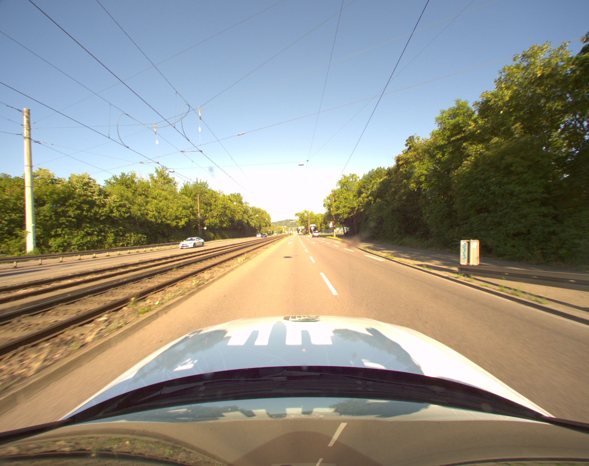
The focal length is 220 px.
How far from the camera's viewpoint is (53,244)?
1928 cm

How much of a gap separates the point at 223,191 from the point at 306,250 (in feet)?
192

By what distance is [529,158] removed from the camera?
29.9ft

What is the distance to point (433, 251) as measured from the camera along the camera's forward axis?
1342 cm

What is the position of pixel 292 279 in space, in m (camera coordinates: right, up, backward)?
(-0.18, -1.49, -6.93)

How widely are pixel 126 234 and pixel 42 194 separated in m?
8.84

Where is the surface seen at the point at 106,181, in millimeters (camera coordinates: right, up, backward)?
(-35214, 9160, -40405)

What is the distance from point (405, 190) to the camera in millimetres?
20153

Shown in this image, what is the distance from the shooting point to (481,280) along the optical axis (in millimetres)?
5971

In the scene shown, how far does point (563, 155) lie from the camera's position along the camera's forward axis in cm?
1056

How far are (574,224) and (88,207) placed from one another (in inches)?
1408

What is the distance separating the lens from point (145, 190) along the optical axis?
133 feet

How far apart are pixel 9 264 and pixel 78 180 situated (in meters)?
18.9

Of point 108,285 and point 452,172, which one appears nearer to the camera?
point 108,285

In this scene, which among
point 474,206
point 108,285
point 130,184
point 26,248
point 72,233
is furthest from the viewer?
point 130,184

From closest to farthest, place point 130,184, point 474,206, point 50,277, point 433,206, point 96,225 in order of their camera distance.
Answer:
1. point 50,277
2. point 474,206
3. point 433,206
4. point 96,225
5. point 130,184

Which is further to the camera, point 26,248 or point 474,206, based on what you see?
point 26,248

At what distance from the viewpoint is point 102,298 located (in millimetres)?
5131

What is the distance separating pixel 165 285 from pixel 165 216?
39.6 metres

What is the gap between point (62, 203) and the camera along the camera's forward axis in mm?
21009

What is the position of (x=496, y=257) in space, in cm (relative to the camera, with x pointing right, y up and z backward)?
(858, -112, -957)

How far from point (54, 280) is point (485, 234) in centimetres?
1728

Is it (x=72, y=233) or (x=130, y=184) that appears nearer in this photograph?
(x=72, y=233)
